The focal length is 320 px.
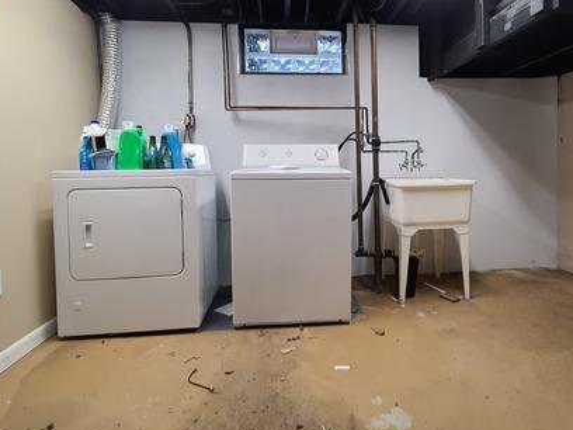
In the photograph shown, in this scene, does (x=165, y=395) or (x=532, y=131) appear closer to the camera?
(x=165, y=395)

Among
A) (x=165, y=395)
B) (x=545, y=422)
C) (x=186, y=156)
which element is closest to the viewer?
(x=545, y=422)

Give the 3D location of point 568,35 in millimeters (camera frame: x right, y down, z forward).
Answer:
(1672, -1061, 1588)

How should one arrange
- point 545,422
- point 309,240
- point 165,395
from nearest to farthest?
point 545,422
point 165,395
point 309,240

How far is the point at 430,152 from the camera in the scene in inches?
97.9

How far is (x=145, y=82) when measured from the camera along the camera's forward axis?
2479mm

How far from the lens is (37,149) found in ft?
6.08

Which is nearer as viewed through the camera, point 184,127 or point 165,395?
point 165,395

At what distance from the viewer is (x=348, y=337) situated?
1.74 meters

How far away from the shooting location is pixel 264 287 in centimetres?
187

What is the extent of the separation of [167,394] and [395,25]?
278cm

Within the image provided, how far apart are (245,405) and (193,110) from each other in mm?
2003

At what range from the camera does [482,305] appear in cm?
199

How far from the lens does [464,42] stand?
6.26 feet

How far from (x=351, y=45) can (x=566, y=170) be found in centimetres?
209

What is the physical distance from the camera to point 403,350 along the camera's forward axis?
1.58m

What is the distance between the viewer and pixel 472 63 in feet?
6.76

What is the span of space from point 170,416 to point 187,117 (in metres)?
1.86

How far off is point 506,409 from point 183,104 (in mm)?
2591

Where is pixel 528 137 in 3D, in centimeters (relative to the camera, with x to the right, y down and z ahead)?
(209, -67, 244)

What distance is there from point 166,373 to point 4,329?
775 mm

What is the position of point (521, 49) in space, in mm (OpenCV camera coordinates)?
(1528, -1071, 1784)

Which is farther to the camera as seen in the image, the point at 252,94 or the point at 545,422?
the point at 252,94
